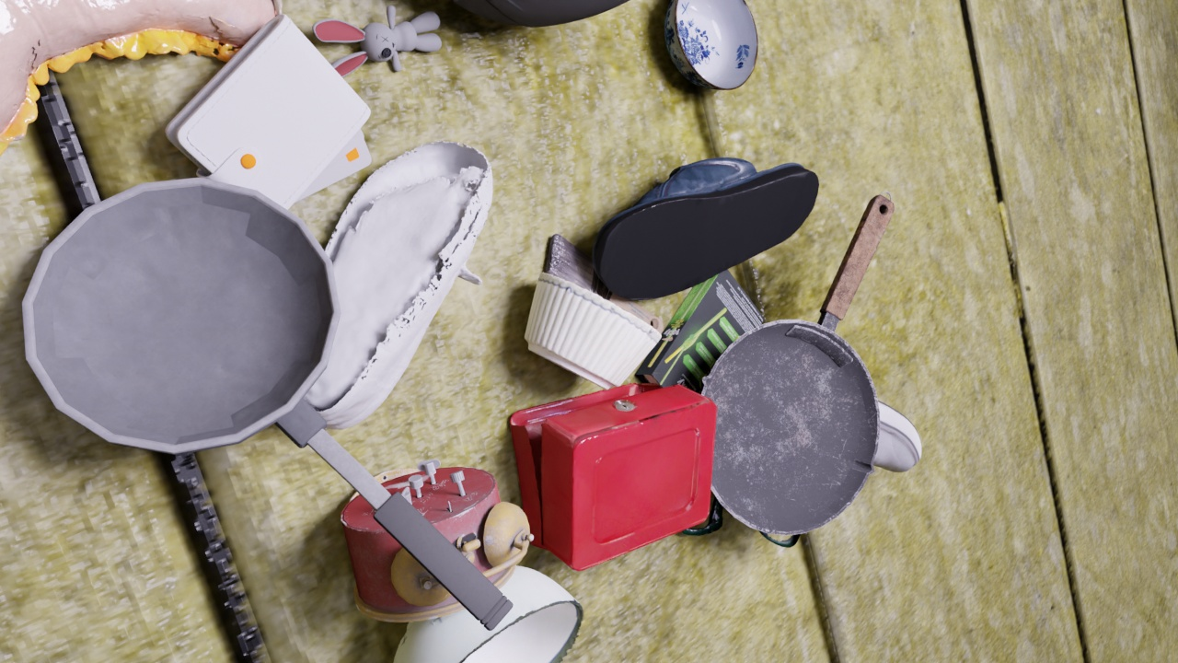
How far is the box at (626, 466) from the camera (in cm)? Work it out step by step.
Edges: (516, 463), (713, 463)
Physical size across the view ≈ 17.0 cm
Apparent size = 713 − 516 = 197 px
Focal length ≈ 840 px
Distance from the camera = focal length × physical size ÷ apparent size = 840 × 17.0 ÷ 197 = 72.5 cm
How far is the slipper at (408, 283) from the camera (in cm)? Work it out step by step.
Edges: (409, 150), (373, 412)
Physical size across the view ≈ 19.6 cm
Apparent size = √((409 − 373)² + (412 − 150)²) = 264 px
Distance from the camera = focal length × physical size ÷ apparent size = 840 × 19.6 ÷ 264 = 62.4 cm
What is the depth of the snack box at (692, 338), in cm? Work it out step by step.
Edges: (733, 277), (637, 378)
Physical size across the view ≈ 13.9 cm
Apparent size = √((733 − 637)² + (378 − 277)²) = 139 px
Distance from the camera = focal length × physical size ÷ apparent size = 840 × 13.9 ÷ 139 = 84.0 cm
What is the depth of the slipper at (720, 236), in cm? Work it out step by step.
Edges: (598, 278), (810, 170)
Physical size across the view ≈ 22.9 cm
Apparent size = √((810 − 598)² + (278 − 170)²) = 238 px
Distance from the camera = focal length × physical size ÷ apparent size = 840 × 22.9 ÷ 238 = 80.8 cm
